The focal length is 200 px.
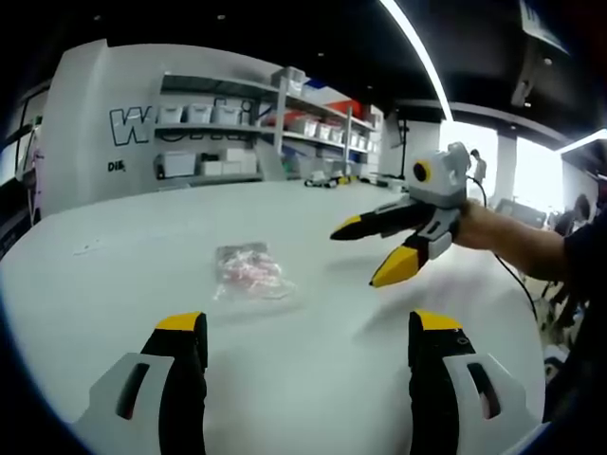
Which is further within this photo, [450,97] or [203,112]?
[450,97]

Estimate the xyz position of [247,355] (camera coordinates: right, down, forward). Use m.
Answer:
(-0.049, 0.101, 0.131)

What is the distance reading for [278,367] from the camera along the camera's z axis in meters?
0.125

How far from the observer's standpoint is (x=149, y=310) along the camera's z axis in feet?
0.486

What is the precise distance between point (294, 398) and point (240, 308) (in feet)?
0.358

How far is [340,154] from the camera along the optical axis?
368.5cm

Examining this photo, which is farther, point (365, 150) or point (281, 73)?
point (365, 150)

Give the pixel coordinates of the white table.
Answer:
(313, 379)

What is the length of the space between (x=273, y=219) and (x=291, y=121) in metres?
2.664

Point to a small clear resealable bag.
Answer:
(248, 270)

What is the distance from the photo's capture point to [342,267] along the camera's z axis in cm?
28.4

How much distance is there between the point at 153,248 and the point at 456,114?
18.483 feet

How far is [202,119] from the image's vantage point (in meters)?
1.661

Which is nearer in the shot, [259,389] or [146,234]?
[259,389]

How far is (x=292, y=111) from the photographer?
277.0cm

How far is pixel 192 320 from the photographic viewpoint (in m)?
0.085

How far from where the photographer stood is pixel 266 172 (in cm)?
163.3

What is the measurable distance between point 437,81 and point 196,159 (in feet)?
12.243

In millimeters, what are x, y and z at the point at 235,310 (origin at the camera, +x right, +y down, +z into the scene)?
(-73, 82, 181)
